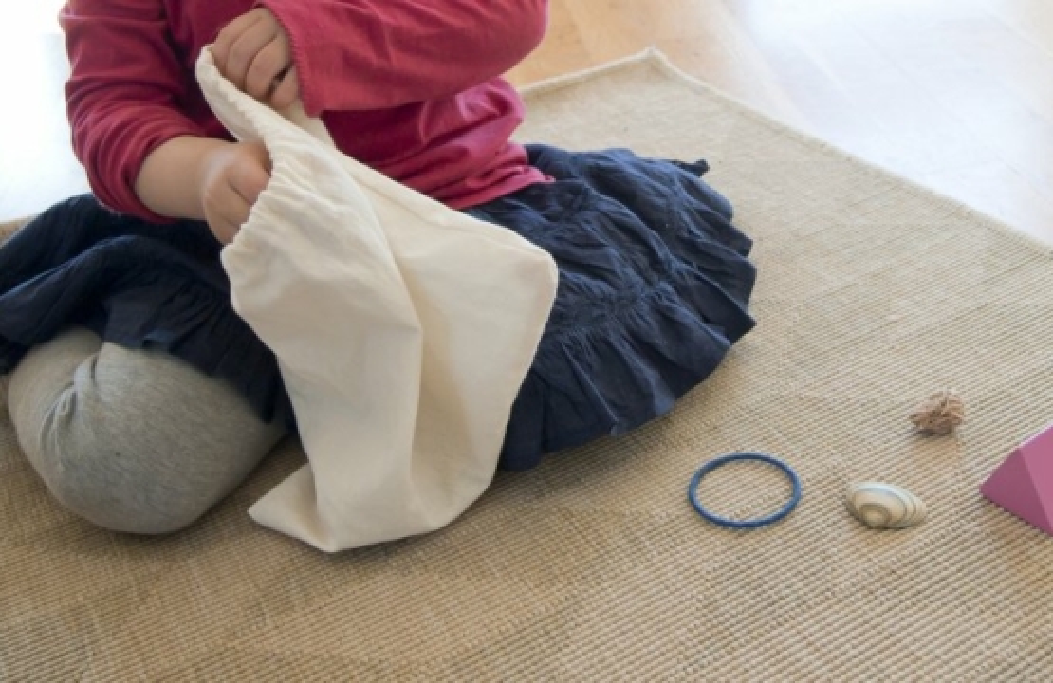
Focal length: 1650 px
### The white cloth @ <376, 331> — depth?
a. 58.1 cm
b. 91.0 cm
b

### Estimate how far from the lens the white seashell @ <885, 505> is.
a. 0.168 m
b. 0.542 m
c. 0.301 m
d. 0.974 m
d

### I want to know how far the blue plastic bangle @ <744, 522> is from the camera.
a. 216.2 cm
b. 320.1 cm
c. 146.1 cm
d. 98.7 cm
d

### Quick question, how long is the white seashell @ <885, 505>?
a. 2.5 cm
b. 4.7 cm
b

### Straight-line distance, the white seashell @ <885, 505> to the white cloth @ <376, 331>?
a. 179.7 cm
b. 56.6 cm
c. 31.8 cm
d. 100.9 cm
c

